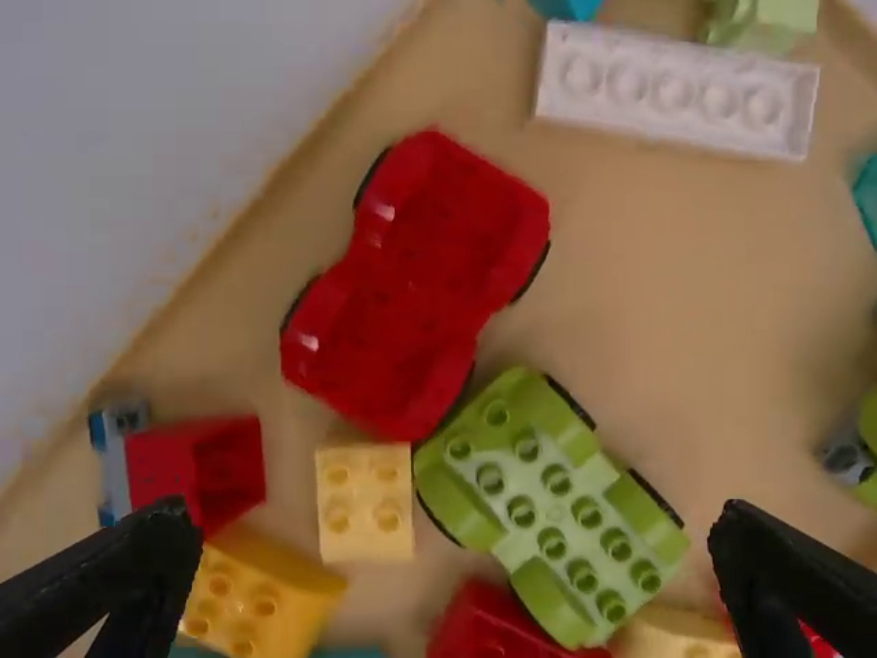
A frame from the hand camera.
<question>Width of the small pale yellow block @ x=365, y=501 greater than 52 millimeters? Return a boolean.</question>
<answer>false</answer>
<question>For a two-finger grasp, how wide is the long white block @ x=674, y=89? Measure in millimeters. Answer in a sentence.</question>
<answer>To fit around the long white block @ x=674, y=89, the fingers should spread 33 millimeters.</answer>
<question>If you measured the long white block @ x=674, y=89 with a tape, what would you get along its longest side? Measure in millimeters. Answer in a sentence.</question>
<answer>Taking its longest dimension, the long white block @ x=674, y=89 measures about 98 millimeters.</answer>
<question>Estimate how far the long white block @ x=674, y=89 lies from the small pale yellow block @ x=365, y=501 in the physical scene. Measure in millimeters. Answer in a sentence.</question>
<answer>The real-world distance between the small pale yellow block @ x=365, y=501 and the long white block @ x=674, y=89 is approximately 177 millimeters.</answer>
